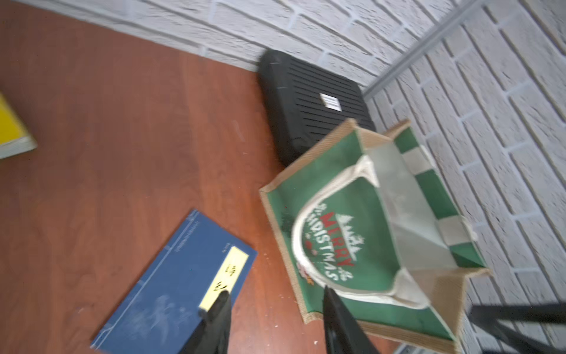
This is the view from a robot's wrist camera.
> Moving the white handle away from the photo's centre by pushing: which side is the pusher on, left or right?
left
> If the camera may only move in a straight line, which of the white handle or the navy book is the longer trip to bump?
the navy book
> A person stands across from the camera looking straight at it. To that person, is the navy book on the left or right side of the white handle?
right
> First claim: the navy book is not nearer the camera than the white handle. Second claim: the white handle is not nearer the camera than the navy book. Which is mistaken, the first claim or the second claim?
the second claim
